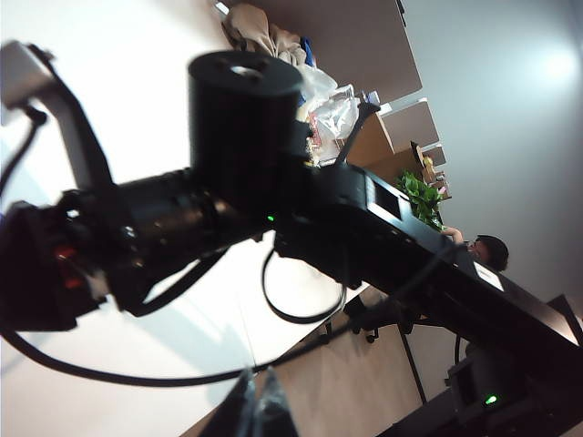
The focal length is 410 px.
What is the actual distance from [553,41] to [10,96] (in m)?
4.081

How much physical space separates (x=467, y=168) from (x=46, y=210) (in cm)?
392.3

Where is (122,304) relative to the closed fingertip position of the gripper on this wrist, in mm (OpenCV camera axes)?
(-77, 3, 107)

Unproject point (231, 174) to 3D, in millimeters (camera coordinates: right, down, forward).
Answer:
(-37, -25, 228)

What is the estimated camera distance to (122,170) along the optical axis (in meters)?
0.473

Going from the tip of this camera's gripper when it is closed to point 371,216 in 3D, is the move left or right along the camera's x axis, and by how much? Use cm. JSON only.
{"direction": "right", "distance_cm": 5.1}

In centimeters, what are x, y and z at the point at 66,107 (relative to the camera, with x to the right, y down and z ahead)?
(-10.9, -5.2, 19.4)

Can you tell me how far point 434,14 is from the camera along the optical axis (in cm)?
353.9

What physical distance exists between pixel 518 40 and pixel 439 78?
0.659 meters

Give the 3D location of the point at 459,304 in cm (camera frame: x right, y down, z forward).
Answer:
(10.4, 5.5, 26.9)

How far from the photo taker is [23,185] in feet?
1.174

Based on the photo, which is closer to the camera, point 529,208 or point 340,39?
point 340,39

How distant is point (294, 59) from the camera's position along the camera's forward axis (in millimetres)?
927

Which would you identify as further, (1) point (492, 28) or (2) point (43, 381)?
(1) point (492, 28)

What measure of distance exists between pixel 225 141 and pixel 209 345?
1.211ft

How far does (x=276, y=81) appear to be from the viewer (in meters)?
0.218

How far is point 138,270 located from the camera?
194mm

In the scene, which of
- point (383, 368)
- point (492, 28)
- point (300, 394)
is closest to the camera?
point (300, 394)

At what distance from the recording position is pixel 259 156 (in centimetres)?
22.3

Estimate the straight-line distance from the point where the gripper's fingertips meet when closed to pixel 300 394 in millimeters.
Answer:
2446

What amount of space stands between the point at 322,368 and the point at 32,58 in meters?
2.748

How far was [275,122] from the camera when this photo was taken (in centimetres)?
21.4

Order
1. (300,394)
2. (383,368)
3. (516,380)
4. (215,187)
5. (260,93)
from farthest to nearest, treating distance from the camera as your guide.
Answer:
(383,368) > (300,394) > (516,380) > (215,187) > (260,93)

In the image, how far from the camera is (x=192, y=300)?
1.689ft

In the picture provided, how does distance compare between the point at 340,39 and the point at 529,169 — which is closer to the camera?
the point at 340,39

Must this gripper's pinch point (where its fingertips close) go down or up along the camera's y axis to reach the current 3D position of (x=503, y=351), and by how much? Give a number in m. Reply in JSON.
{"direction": "down", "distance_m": 0.054}

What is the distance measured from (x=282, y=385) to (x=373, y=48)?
174.2cm
